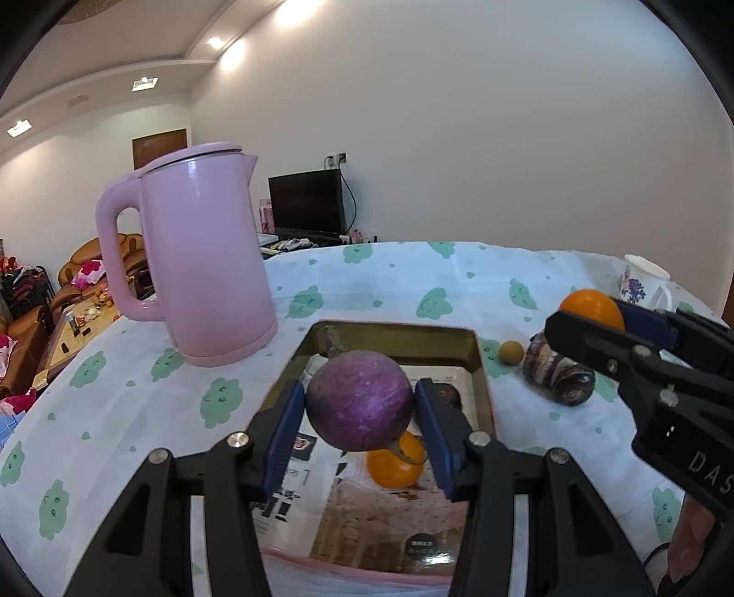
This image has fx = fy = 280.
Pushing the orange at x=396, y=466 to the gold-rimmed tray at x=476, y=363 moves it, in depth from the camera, farther
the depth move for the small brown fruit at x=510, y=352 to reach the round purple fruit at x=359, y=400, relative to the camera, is closer
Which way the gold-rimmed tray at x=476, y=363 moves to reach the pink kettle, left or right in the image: left.
